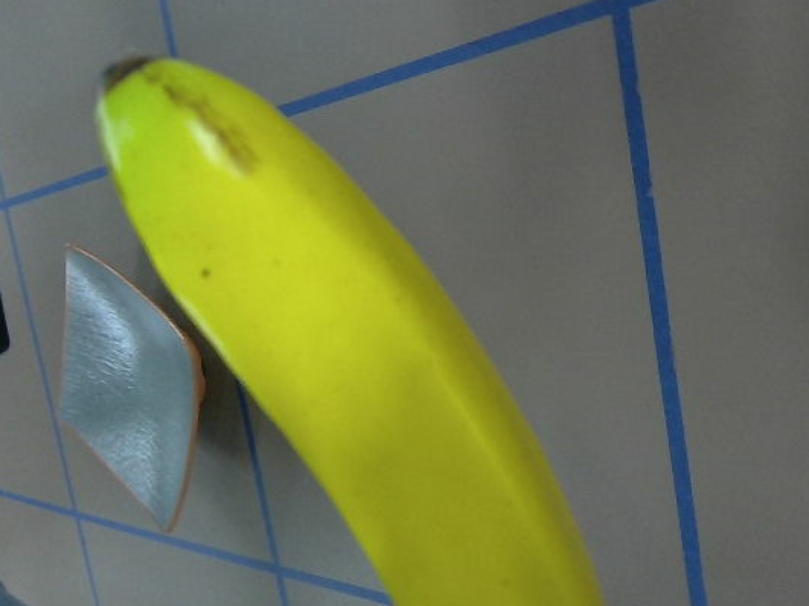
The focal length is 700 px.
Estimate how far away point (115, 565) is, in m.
0.786
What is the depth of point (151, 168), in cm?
11.7
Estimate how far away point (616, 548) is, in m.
0.425
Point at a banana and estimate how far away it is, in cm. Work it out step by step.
Pixel: (285, 265)
Opposite edges: (268, 415), (446, 292)
Span in pixels = √((446 - 268)² + (415 - 292)²) = 216 px
Physical span ≈ 3.6 cm
Distance from the camera = focal length × physical span / span in pixels = 700 × 3.6 / 216 = 11.7 cm
